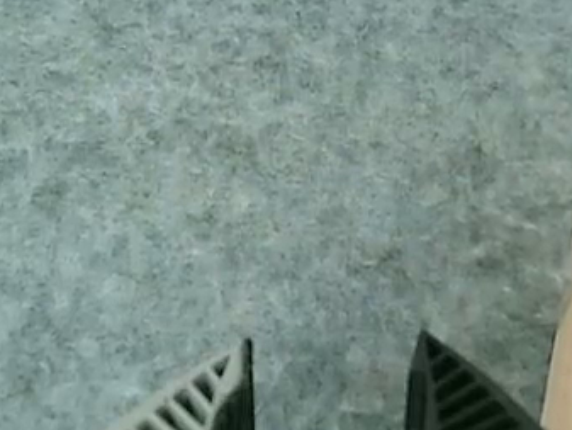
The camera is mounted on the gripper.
Input: How far back from the lens is the point at (72,121)?
[A] 38.6 centimeters [B] 19.5 centimeters
Output: B
Input: i need the depth for the point at (454,339)
[A] 10.2 centimeters [B] 28.6 centimeters [C] 17.1 centimeters
Output: C
Input: Camera-to-point at (491,291) range?
[A] 11.9 centimeters [B] 17.8 centimeters [C] 7.9 centimeters [D] 26.6 centimeters
Output: B
Input: Camera-to-point at (68,63) range?
[A] 20.4 centimeters [B] 35.4 centimeters [C] 11.8 centimeters
Output: A
Input: Are the camera and the point at (387,189) more than 8 centimeters apart?
[A] Yes [B] No
Output: A
Input: I'd like the distance from the camera to the point at (549,172).
[A] 30.3 centimeters [B] 19.6 centimeters [C] 12.7 centimeters [D] 8.3 centimeters
Output: B
